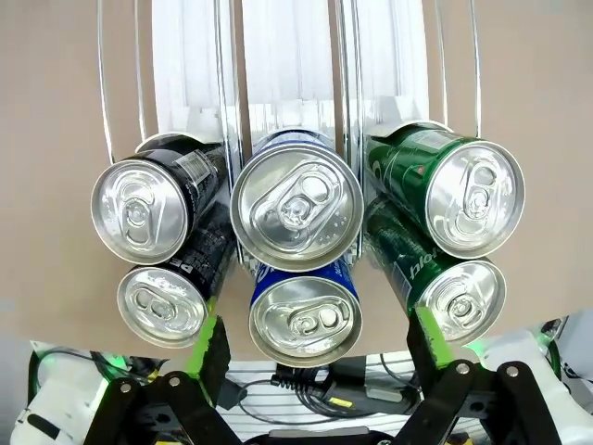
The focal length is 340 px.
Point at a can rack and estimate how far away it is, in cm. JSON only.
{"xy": [350, 116], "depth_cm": 24.1}
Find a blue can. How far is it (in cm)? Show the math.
Location: (306, 314)
Edges: (249, 319), (360, 310)
Apparent size = √((360 − 249)² + (319 − 310)²) = 111 px
Physical size ≈ 4.9 cm
Depth = focal length × physical size ÷ apparent size = 340 × 4.9 ÷ 111 = 15.0 cm
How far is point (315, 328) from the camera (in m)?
0.144
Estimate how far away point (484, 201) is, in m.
0.124
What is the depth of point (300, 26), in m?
0.218
